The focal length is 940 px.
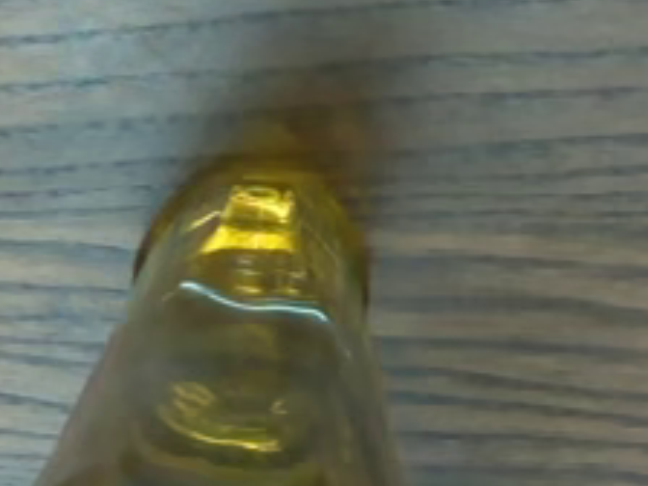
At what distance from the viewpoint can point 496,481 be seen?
204 mm

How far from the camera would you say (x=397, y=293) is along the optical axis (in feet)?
0.631

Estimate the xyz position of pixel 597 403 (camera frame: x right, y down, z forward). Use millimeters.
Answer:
(56, 33, 200)

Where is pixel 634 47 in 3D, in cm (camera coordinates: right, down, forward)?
(5.7, -3.6, 18.0)

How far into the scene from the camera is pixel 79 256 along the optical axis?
18.8 centimetres

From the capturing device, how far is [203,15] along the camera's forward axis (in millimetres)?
176

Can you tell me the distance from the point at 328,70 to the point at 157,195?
42 mm

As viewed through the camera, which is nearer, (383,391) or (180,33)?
(180,33)

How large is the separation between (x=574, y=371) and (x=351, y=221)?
5.6cm

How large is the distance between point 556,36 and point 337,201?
0.051 meters

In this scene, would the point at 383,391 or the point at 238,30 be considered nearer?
the point at 238,30

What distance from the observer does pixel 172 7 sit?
17.6 cm

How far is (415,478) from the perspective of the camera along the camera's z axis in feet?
0.670

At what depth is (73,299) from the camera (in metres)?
0.191

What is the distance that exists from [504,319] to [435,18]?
0.062 m

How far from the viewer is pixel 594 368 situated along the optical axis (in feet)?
0.649

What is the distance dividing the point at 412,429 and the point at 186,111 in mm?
81

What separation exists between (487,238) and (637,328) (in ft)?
0.119

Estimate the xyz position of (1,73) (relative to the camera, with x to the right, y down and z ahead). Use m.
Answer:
(-0.063, -0.033, 0.178)

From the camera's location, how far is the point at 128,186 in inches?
7.27
